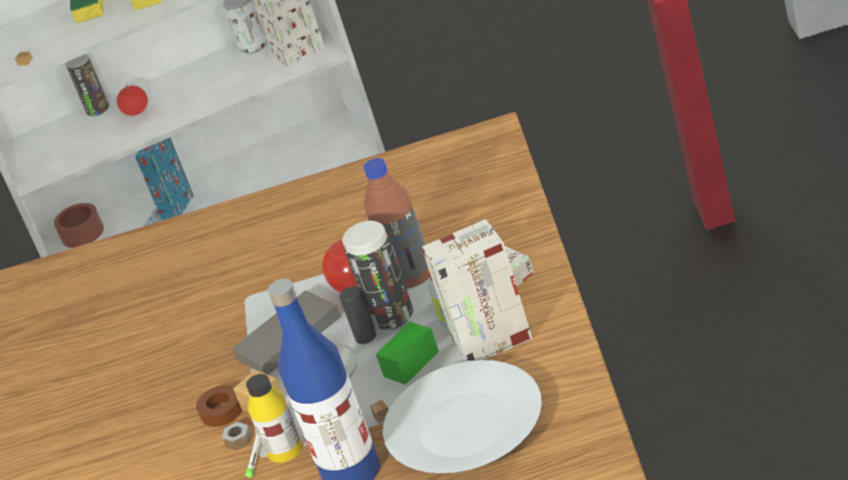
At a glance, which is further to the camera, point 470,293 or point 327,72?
point 327,72

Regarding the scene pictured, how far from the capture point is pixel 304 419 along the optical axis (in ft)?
8.379

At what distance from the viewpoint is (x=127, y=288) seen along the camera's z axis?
3.090m

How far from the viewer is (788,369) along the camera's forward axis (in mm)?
3768

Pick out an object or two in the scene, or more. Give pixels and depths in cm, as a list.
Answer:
- bottle [272,420]: 265.3 cm
- nut [236,436]: 273.1 cm

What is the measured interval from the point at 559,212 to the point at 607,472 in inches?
71.76

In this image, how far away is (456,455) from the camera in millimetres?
2612

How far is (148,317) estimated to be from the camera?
9.904ft

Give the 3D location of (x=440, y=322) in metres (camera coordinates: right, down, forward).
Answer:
(0.022, 0.110, 2.819)

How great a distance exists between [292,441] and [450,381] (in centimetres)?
21.5

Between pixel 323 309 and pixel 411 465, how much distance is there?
365 millimetres

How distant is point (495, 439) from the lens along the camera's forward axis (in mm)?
2617

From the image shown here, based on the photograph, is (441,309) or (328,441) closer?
(328,441)

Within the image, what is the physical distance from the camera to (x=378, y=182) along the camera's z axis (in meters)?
2.829

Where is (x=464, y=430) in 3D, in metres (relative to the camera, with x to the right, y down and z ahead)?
(0.050, 0.237, 2.645)

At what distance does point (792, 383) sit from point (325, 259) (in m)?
1.164

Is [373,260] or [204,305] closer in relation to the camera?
[373,260]

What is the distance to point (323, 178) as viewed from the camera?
318.4cm
